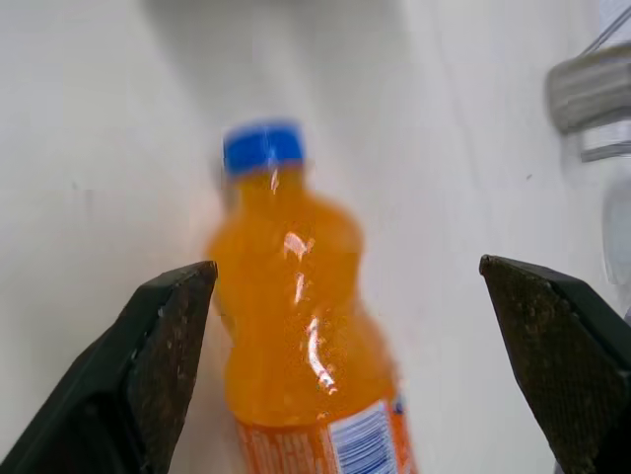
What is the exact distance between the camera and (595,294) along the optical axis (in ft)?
0.234

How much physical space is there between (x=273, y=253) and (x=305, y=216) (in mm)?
17

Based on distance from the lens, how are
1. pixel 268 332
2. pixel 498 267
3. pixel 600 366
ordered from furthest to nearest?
pixel 268 332 → pixel 498 267 → pixel 600 366

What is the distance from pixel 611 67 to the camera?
0.359 m

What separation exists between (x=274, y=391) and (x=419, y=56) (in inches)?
9.77

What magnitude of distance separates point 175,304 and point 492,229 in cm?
30.0

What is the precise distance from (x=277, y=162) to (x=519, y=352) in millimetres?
93

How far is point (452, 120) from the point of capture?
0.970ft

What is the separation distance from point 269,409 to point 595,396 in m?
0.090

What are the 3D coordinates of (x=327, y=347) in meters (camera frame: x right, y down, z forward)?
(0.005, 0.037, 0.130)

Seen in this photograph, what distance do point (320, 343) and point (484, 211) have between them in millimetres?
236

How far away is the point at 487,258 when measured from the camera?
100mm

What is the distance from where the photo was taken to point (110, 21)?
14.2 centimetres

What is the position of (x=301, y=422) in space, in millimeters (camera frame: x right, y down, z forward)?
(-3, 58, 120)

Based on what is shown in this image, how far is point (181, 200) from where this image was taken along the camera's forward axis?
0.503ft

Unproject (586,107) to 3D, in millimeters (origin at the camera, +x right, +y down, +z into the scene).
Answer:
(272, -128, 383)

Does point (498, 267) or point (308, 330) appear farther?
point (308, 330)

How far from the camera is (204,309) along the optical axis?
9.4 centimetres

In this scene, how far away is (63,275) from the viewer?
12.7 cm

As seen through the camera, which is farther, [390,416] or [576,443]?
[390,416]

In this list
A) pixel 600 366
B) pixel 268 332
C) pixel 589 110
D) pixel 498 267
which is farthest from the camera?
pixel 589 110

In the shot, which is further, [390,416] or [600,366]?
[390,416]

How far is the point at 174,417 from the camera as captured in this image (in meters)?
0.073
